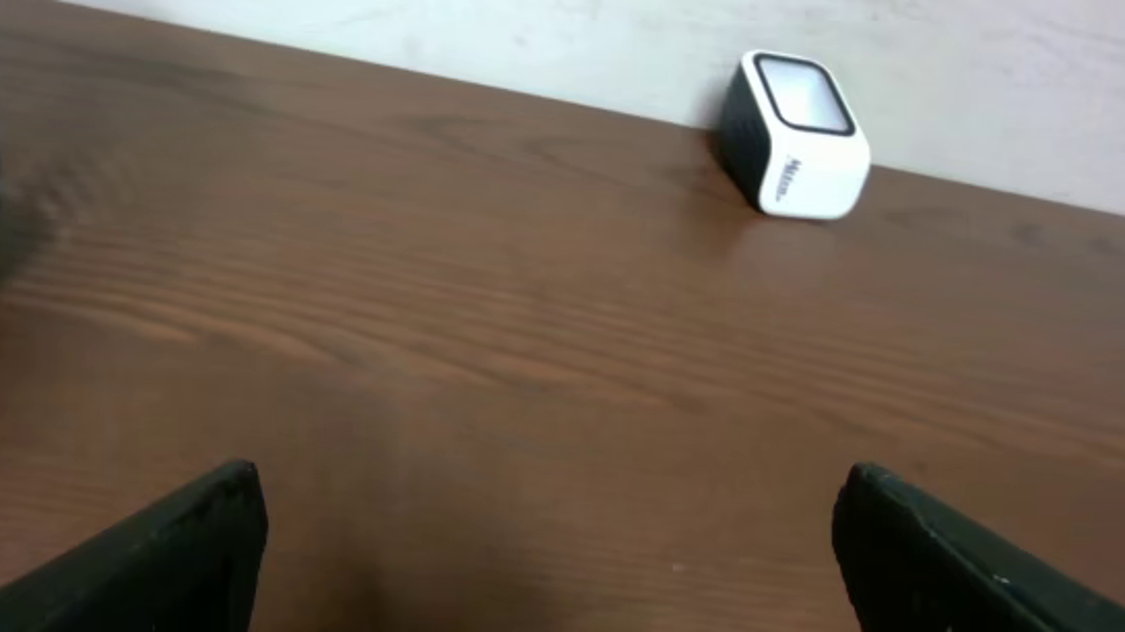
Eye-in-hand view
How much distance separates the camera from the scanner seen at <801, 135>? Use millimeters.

It's 475 mm away.

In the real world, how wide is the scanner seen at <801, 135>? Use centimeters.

About 12.8 cm, judging by the image.

